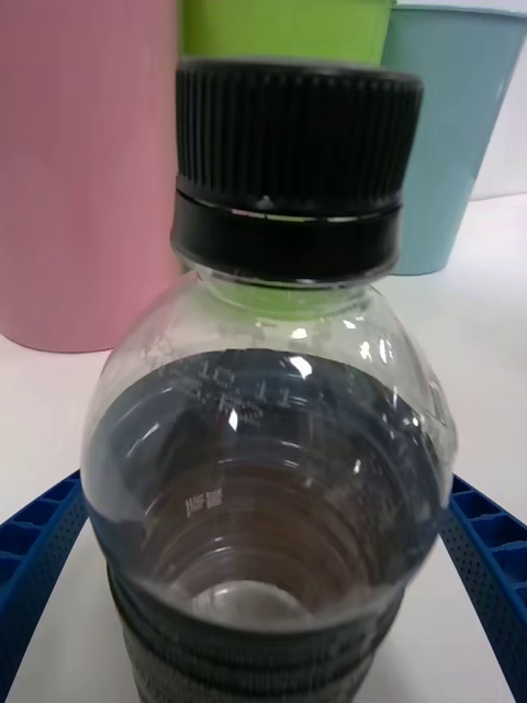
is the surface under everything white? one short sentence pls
Yes, the surface is white.
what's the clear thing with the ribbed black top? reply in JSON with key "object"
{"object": "bottle"}
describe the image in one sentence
A clear plastic bottle with a black cap stands on a white surface between two blue gripper fingers, with pink, lime green and pale blue containers behind it.
Camera distance of the spot at (81,76)?
Depth: 220 millimeters.
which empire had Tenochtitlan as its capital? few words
The Aztec Empire
The spot at (43,435) and the pink bin at (82,165): distance?
I get 155 millimeters.
I want to know how far the spot at (43,435) is from the camera.
Its depth is about 243 millimeters.
Guess how far the pink bin at (82,165) is from the lens.
Looks like 244 millimeters.
